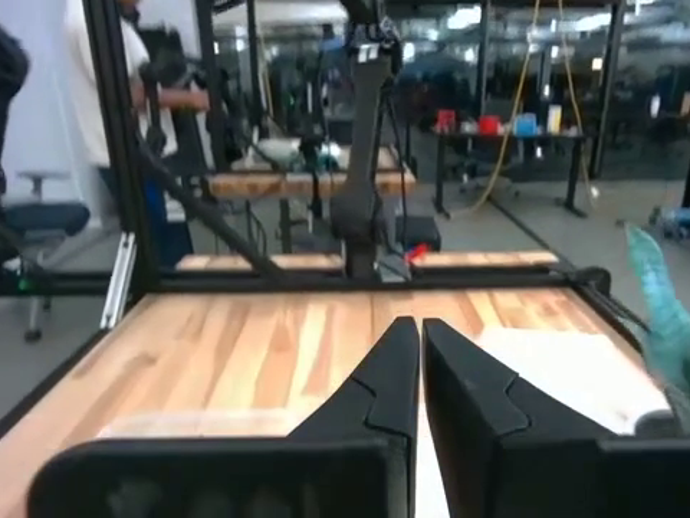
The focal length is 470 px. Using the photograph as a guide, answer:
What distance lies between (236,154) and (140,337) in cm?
159.7

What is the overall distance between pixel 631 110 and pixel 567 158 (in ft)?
2.328

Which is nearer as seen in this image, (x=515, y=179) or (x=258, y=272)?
(x=258, y=272)

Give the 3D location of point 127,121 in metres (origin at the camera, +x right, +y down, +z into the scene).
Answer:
(-0.326, -0.207, 0.732)

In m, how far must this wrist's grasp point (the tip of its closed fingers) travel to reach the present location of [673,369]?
0.298

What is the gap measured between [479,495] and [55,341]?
2.738 m

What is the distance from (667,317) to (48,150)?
3.712m

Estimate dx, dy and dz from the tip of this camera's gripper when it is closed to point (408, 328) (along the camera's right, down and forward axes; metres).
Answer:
(-0.006, -0.003, -0.008)

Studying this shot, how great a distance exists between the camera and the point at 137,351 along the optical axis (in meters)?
0.650

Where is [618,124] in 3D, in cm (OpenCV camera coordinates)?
(260.2, -127.9, 421.1)

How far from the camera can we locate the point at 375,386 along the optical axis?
0.071m

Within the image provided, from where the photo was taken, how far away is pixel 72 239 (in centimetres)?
286.2

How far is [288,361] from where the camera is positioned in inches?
24.06

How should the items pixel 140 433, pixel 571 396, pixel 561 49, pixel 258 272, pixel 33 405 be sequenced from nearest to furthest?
pixel 140 433 < pixel 571 396 < pixel 33 405 < pixel 258 272 < pixel 561 49

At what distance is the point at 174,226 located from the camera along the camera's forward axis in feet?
6.064

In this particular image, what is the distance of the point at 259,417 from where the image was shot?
1.409ft

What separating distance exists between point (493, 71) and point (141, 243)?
4.314 m

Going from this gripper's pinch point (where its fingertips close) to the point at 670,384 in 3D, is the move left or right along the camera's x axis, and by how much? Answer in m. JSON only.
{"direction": "right", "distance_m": 0.205}

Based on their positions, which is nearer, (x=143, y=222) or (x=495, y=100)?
(x=143, y=222)

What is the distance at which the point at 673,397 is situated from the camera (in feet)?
1.018

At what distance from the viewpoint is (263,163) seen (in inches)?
81.21

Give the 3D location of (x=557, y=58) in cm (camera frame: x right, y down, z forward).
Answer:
(200.3, -189.6, 423.7)

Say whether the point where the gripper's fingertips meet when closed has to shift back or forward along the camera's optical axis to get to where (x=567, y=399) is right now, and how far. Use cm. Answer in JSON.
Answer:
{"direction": "forward", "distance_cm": 38.2}

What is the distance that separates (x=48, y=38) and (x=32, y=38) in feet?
0.276

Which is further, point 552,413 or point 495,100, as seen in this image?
point 495,100

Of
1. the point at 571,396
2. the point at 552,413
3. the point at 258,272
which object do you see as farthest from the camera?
the point at 258,272

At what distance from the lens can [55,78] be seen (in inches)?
126.81
